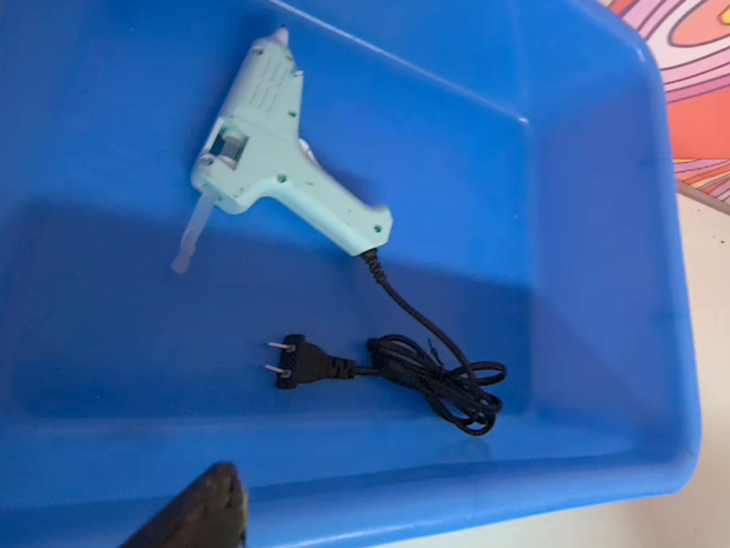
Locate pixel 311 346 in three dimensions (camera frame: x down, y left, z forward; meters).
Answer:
(0.037, 0.026, 0.329)

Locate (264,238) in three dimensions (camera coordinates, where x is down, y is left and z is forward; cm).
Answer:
(-2.1, 5.4, 33.3)

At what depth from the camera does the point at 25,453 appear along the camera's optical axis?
0.270m

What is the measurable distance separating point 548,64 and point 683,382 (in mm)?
243

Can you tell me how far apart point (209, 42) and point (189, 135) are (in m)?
0.057

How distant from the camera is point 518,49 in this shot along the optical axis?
0.373 meters

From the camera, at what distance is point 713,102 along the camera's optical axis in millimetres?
460

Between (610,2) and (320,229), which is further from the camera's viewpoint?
(610,2)

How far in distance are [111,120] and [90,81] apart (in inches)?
0.81

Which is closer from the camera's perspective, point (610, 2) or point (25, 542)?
point (25, 542)

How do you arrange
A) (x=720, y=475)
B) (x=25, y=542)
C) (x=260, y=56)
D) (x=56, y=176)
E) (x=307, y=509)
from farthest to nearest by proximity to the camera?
(x=720, y=475), (x=260, y=56), (x=56, y=176), (x=307, y=509), (x=25, y=542)

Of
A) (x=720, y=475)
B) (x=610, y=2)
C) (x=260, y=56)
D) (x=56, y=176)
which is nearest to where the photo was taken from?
(x=56, y=176)

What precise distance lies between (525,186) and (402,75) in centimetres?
14.3

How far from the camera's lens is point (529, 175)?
44.8 cm

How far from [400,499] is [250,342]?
135 millimetres

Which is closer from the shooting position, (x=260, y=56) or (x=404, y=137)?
(x=260, y=56)

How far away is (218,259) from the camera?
32.0 cm

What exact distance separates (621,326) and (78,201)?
1.105 ft

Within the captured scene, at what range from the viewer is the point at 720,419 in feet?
1.820

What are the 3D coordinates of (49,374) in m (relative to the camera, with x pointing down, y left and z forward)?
(0.038, 0.132, 0.281)

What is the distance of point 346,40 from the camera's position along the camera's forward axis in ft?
1.220

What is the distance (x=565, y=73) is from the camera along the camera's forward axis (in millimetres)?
394

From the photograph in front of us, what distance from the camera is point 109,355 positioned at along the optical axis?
0.959 ft
